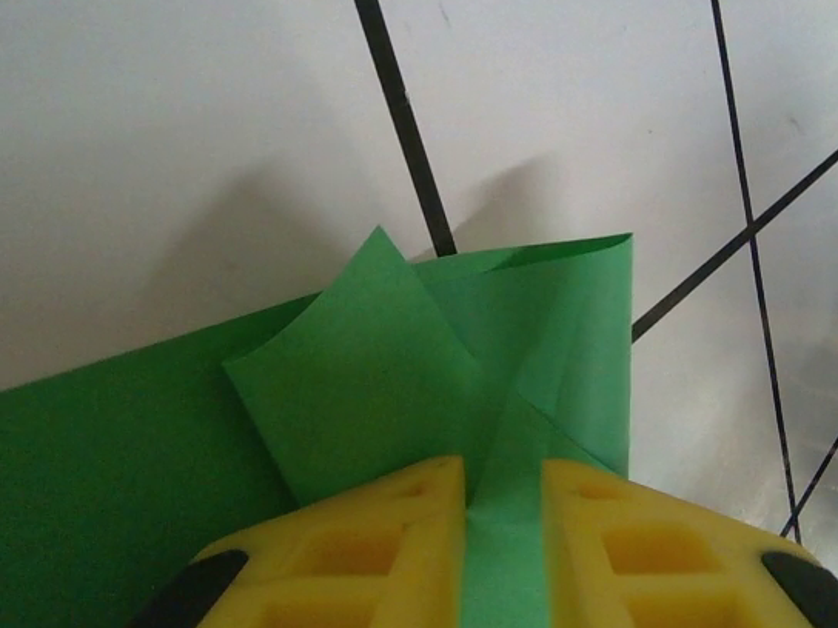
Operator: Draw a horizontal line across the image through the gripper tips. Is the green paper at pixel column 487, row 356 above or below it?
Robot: above
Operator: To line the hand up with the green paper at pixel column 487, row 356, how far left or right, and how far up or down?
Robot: left by 0.2 cm and up by 1.8 cm
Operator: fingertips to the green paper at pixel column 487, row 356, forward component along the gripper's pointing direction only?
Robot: 0.9 cm
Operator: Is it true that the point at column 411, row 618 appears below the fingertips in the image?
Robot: yes
